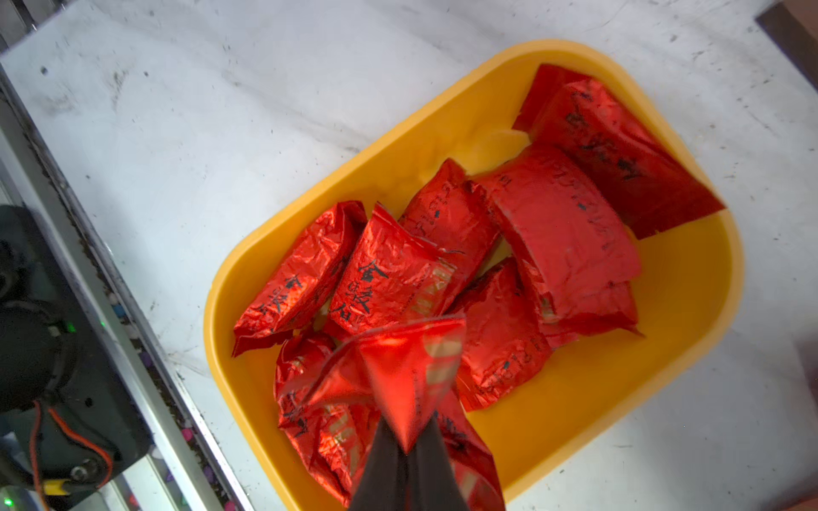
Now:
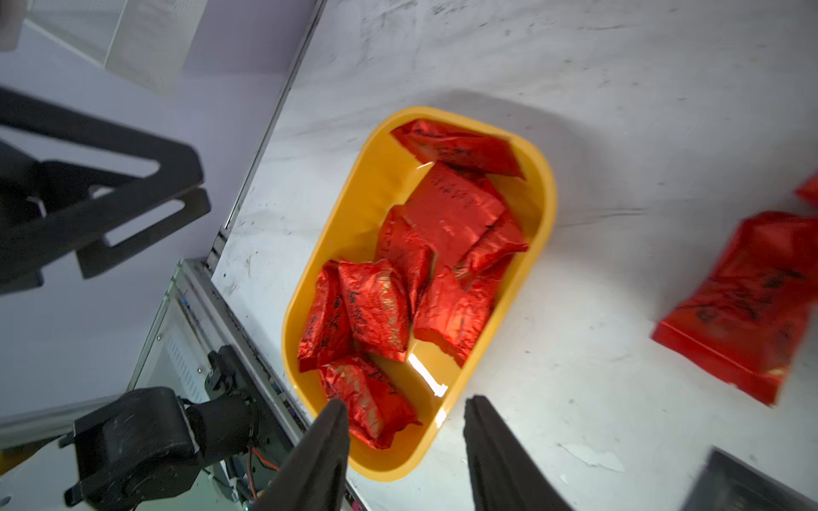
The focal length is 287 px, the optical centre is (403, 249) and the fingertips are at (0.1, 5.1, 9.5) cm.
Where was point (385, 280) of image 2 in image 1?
[440, 278]
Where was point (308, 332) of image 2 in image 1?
[274, 301]
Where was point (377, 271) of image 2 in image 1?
[431, 259]
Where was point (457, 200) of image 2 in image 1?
[594, 230]
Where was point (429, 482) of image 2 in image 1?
out of view
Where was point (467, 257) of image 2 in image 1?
[568, 304]
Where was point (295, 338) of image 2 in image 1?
[240, 298]
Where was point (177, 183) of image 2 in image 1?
out of view
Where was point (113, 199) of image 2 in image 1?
out of view
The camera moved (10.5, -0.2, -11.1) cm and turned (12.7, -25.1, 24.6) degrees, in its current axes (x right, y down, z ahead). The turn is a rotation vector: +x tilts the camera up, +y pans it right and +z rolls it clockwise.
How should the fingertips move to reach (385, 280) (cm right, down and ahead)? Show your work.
Same point in image 1: (440, 278)
Lens distortion: small
Without the rotation = (440, 278) rotated by (-12.7, 25.1, -24.6) degrees = (615, 301)
Shift in x = 615 − 385 = 230 px
Pixels from centre = 615 − 403 = 212 px
Depth = (focal length × move right − pixels from centre × move ahead) / shift = (287 × 10.5 − 212 × (-11.1)) / 230 = (3013.5 − (-2353.2)) / 230 = 5366.7 / 230 = 23.3 cm
Right of the camera ≈ -1.5 cm
Down from the camera ≈ 2.3 cm
From the fingertips = (right, down, depth) − fingertips = (-1.5, 2.3, 23.3) − (0.1, 5.1, 9.5) = (-1.6, -2.8, 13.8) cm
Between the fingers? no
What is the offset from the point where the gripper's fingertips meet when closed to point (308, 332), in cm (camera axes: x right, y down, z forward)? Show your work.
Same point in image 1: (274, 301)
Lens distortion: small
Without the rotation = (274, 301) rotated by (-12.7, 25.1, -24.6) degrees = (446, 387)
Shift in x = 446 − 308 = 138 px
Pixels from centre = 446 − 403 = 43 px
Depth = (focal length × move right − pixels from centre × move ahead) / shift = (287 × 10.5 − 43 × (-11.1)) / 138 = (3013.5 − (-477.3)) / 138 = 3490.8 / 138 = 25.3 cm
Right of the camera ≈ -8.4 cm
Down from the camera ≈ 6.8 cm
From the fingertips = (right, down, depth) − fingertips = (-8.4, 6.8, 25.3) − (0.1, 5.1, 9.5) = (-8.5, 1.7, 15.8) cm
Between the fingers? no
